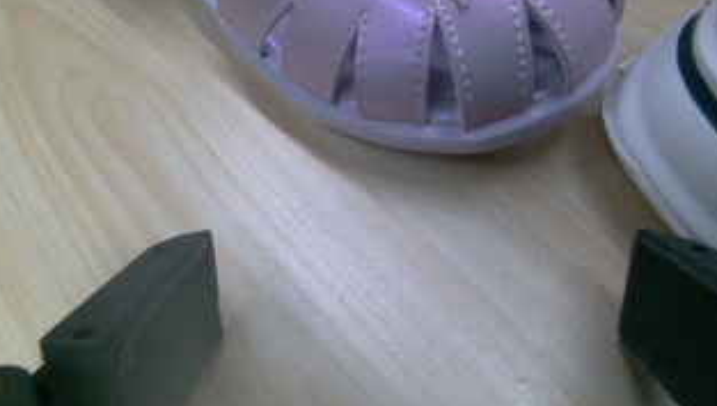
more remote of the spot at pixel (468, 333) and the spot at pixel (60, 196): the spot at pixel (60, 196)
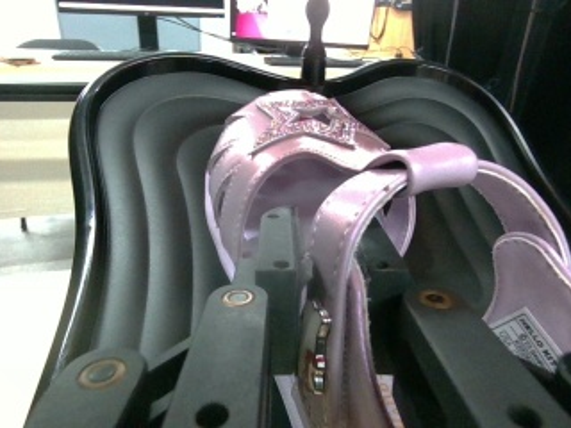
more remote of the spot at pixel (20, 25) and the spot at pixel (52, 82): the spot at pixel (20, 25)
